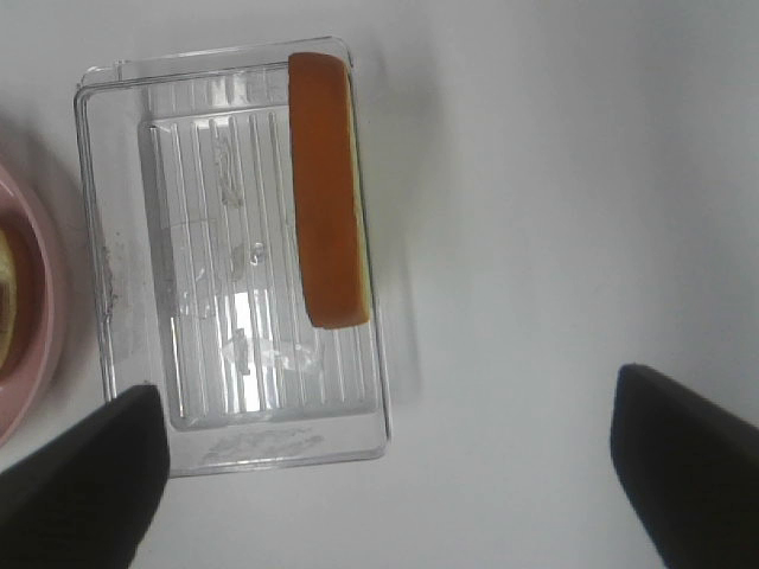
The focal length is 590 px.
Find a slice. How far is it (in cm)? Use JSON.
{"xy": [325, 162], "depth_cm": 20.2}
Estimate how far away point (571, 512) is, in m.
0.321
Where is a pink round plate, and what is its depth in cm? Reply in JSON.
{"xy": [25, 384], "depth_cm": 32.0}
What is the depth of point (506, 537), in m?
0.323
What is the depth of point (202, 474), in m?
0.332
